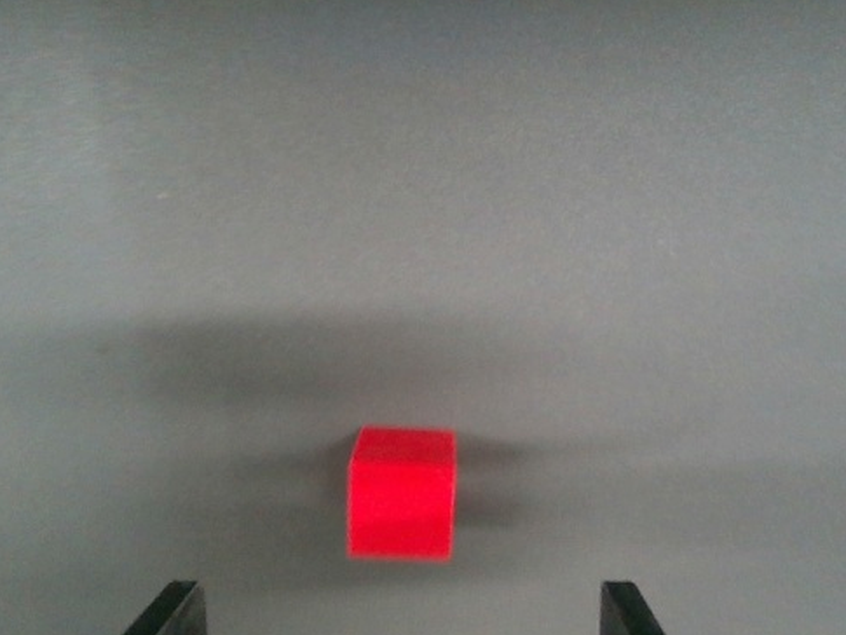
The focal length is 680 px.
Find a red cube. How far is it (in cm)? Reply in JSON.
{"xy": [403, 470], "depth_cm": 22.1}
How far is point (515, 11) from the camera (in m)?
0.224
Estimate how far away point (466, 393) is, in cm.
25.4
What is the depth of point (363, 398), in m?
0.254
